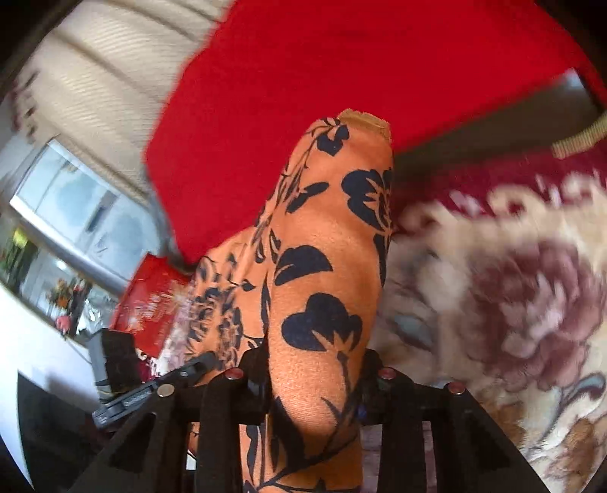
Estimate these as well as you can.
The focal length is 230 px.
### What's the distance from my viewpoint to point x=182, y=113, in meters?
around 0.472m

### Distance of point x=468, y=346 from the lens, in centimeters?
around 13.1cm

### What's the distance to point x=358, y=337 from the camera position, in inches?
around 3.3in

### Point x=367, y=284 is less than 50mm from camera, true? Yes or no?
no

